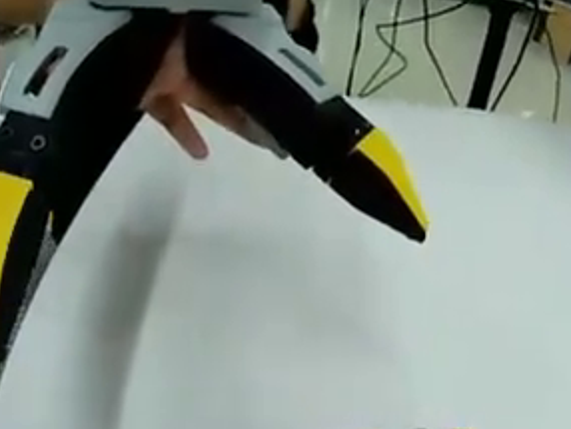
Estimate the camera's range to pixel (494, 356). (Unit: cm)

About 18.1 cm.

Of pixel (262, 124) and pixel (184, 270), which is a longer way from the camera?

Pixel (184, 270).

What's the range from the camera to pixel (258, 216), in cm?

About 27.6 cm.

